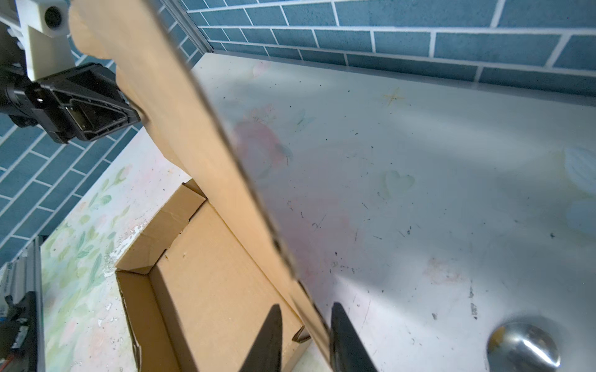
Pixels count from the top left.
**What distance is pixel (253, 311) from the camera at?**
26.2 cm

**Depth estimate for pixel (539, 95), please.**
24.8 cm

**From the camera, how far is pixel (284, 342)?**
23.3 cm

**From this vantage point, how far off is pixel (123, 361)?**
31.0 cm

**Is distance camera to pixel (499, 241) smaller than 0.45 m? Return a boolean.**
true

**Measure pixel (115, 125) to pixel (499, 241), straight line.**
44.9 cm

